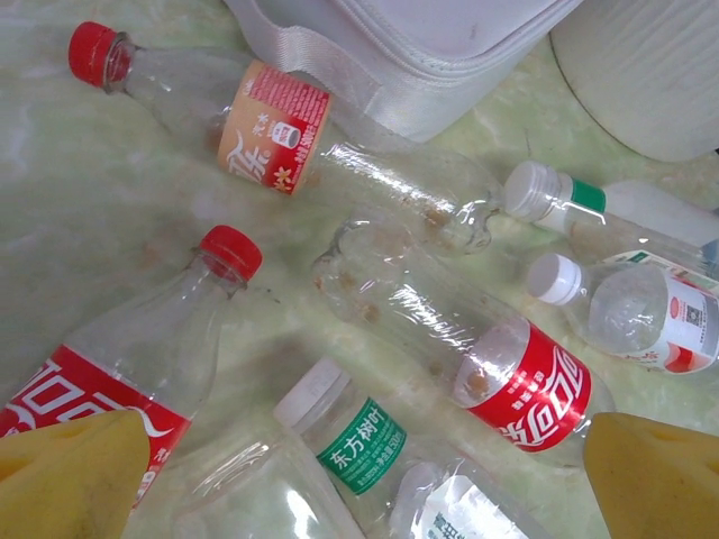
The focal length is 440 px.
[INFO] the orange-red label at (278, 115) width, estimated (centimeters): 4.4
[INFO] dist the orange-red label at (278, 115) to the red-label cola bottle at (143, 358) (centimeters): 13.0
